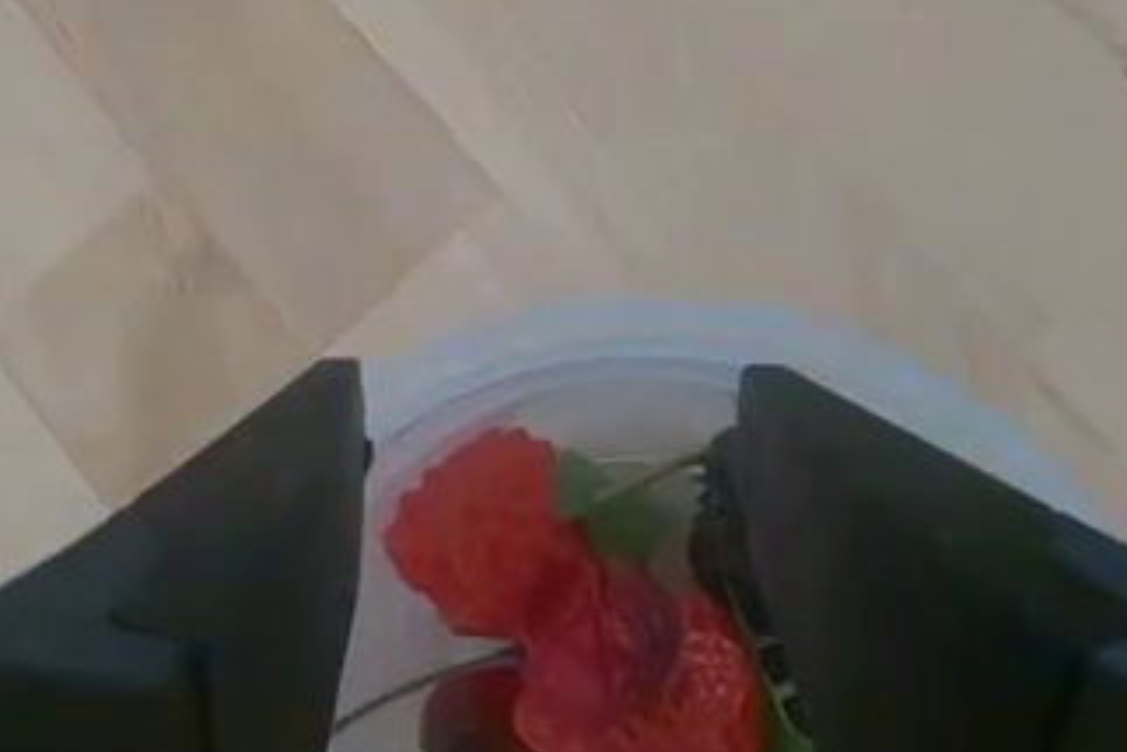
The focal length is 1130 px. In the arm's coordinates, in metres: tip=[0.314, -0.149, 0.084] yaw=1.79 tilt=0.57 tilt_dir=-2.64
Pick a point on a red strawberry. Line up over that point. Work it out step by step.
Red strawberry: at (484, 540)
Spot straight below the gripper: (593, 455)
Offset right in the image ≈ -0.014 m
Offset up in the image ≈ -0.012 m
Image right, in the arm's axes = (cos(yaw), sin(yaw)) = (cos(1.79), sin(1.79)) = (-0.217, 0.976)
Image up, in the arm's axes = (-sin(yaw), cos(yaw)) = (-0.976, -0.217)
Move = offset right × image right + offset up × image up = -0.014 × (-0.217, 0.976) + (-0.012) × (-0.976, -0.217) = (0.015, -0.011) m
Target = tip + move = (0.314, -0.149) + (0.015, -0.011) = (0.329, -0.160) m
Length of the move = √(0.015² + (-0.011)²) = 0.019 m
Lined up already (within 0.02 m)? 0.019 < 0.02, so yes
